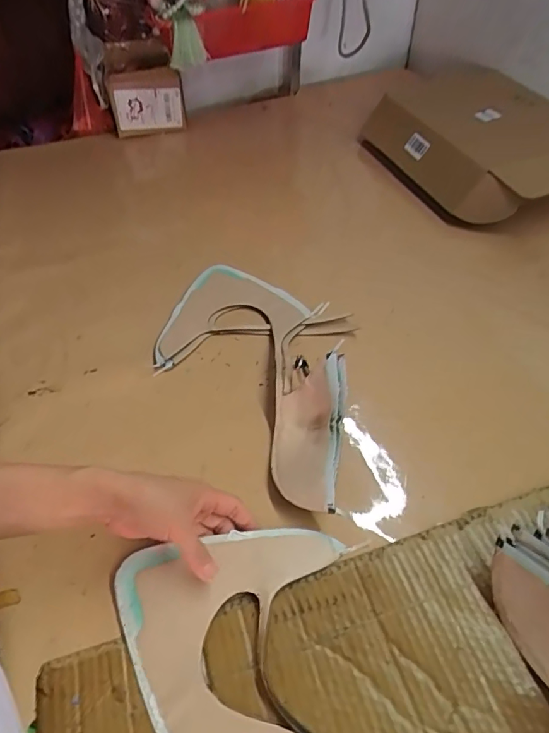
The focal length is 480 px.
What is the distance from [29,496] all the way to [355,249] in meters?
0.861

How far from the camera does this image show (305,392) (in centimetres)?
53.0

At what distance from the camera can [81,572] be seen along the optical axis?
44.3cm

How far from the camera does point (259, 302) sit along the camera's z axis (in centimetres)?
68.1

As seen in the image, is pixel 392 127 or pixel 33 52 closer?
pixel 392 127

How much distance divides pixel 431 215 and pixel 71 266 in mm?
611

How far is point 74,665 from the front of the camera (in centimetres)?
39.4

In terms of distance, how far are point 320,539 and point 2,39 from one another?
1.267 meters

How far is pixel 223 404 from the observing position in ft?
1.904

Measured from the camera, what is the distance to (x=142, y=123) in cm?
100.3

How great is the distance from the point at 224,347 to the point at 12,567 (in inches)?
13.01

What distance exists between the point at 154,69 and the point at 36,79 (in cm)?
36.2

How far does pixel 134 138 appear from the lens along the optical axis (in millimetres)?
1060

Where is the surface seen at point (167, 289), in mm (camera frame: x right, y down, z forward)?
(-152, -110, 674)

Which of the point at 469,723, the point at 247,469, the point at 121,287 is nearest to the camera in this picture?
the point at 469,723

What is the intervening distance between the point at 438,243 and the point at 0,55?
1081 mm

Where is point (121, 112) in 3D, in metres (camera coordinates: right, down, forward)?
(-0.315, -0.522, 0.979)

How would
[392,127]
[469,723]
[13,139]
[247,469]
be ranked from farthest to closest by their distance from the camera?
[13,139] > [392,127] > [247,469] > [469,723]

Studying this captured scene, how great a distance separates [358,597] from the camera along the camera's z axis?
1.401 feet

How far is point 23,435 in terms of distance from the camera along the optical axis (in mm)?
557

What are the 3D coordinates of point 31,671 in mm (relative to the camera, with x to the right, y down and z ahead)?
(-200, 250, 391)

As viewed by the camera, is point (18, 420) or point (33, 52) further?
point (33, 52)

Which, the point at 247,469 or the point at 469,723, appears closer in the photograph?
the point at 469,723
